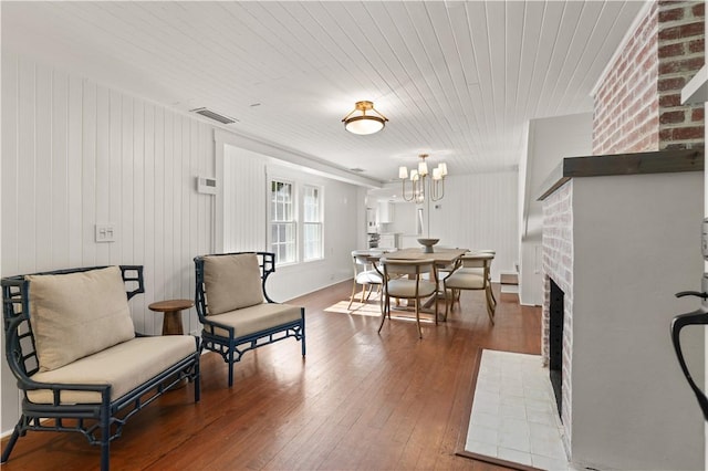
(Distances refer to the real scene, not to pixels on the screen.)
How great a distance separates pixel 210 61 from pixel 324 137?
6.81 feet

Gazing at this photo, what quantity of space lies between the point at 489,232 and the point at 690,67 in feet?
20.3

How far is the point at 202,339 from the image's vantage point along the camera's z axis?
3.07 meters

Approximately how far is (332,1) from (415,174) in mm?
3624

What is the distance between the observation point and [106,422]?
1.78m

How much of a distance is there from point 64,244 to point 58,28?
1357 millimetres

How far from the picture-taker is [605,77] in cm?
257

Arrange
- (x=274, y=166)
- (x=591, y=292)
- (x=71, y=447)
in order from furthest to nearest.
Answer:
(x=274, y=166)
(x=71, y=447)
(x=591, y=292)

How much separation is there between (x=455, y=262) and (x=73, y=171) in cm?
419

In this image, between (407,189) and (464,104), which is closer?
(464,104)

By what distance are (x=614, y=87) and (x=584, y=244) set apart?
57.2 inches

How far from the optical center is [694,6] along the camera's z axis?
167cm

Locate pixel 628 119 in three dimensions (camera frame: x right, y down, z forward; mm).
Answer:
(1612, -678, 2074)

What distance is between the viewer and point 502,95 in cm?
301

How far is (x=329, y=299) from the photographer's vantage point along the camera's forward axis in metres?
6.10

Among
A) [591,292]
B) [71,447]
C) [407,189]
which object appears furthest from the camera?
[407,189]

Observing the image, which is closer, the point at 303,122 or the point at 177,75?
the point at 177,75

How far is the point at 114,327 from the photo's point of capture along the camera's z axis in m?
2.32

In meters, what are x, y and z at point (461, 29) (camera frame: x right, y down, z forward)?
(0.61, -1.16, 1.99)

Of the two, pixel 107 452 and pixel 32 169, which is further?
pixel 32 169

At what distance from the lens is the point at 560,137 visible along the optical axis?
12.7 ft

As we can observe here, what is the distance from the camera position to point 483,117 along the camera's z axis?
11.9 ft

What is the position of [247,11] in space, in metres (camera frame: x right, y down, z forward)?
(-0.54, -1.14, 1.80)
